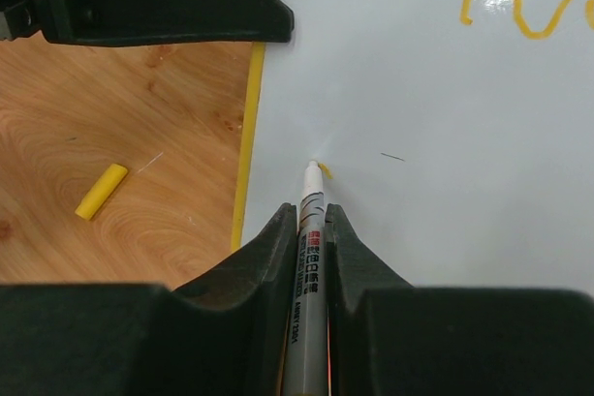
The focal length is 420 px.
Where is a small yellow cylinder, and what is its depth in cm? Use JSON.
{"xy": [114, 173], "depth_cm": 28.6}
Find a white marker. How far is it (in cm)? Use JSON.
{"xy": [306, 359], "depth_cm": 8.4}
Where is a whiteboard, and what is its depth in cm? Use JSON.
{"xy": [503, 80], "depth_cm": 16.2}
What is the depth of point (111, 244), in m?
0.28
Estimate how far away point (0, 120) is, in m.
0.31
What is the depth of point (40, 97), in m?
0.32
